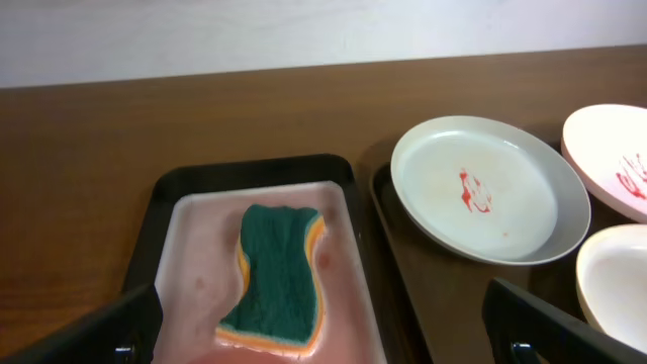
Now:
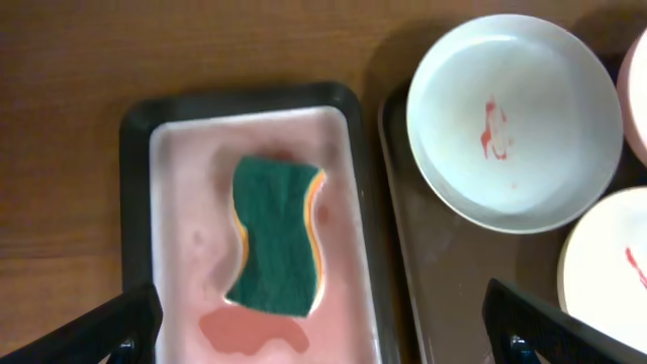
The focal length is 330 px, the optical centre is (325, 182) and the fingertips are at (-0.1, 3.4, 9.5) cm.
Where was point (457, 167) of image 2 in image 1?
[446, 220]
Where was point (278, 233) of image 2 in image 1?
[279, 263]
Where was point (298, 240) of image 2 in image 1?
[299, 269]
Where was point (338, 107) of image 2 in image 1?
[335, 181]
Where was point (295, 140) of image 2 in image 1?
[299, 205]
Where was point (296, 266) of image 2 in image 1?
[296, 293]
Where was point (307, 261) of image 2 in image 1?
[307, 287]
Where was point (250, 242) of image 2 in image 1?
[251, 271]
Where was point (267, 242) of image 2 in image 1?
[268, 269]
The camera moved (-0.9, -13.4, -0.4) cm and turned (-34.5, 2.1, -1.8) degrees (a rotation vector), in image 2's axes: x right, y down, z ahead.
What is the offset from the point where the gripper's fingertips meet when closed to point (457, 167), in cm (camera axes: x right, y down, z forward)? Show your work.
Same point in image 1: (446, 220)
Lens distortion: small
Without the rotation = (446, 220) rotated by (34.5, -2.1, 1.8) degrees = (448, 12)
Parallax in y = 12 - 167 = -155 px
Pixels from centre = 12 - 182 = -170 px
Depth = (focal length * move down - pixels from centre * move ahead) / parallax = (330 * (-13.4) - (-170) * (-0.4)) / (-155) = (-4422 - 68) / (-155) = -4490 / (-155) = 29.0 cm
Right of the camera = (x - centre x) * depth / focal length = (457 - 325) * 29.0 / 330 = 11.6 cm
Down from the camera = (y - centre y) * depth / focal length = (167 - 182) * 29.0 / 330 = -1.3 cm
From the fingertips = (right, down, depth) - fingertips = (11.6, -1.3, 29.0) - (-0.1, 3.4, 9.5) = (11.7, -4.7, 19.5) cm
Would the fingertips close on that exact spot? no
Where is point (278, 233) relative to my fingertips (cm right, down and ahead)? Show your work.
Same point in image 1: (279, 263)
Lens distortion: small
Without the rotation = (279, 263) rotated by (34.5, -2.1, 1.8) degrees = (265, 55)
Parallax in y = 55 - 233 = -178 px
Pixels from centre = 55 - 182 = -127 px
Depth = (focal length * move down - pixels from centre * move ahead) / parallax = (330 * (-13.4) - (-127) * (-0.4)) / (-178) = (-4422 - 50.8) / (-178) = -4472.8 / (-178) = 25.1 cm
Right of the camera = (x - centre x) * depth / focal length = (278 - 325) * 25.1 / 330 = -3.6 cm
Down from the camera = (y - centre y) * depth / focal length = (233 - 182) * 25.1 / 330 = 3.9 cm
From the fingertips = (right, down, depth) - fingertips = (-3.6, 3.9, 25.1) - (-0.1, 3.4, 9.5) = (-3.5, 0.5, 15.6) cm
Would the fingertips close on that exact spot? no
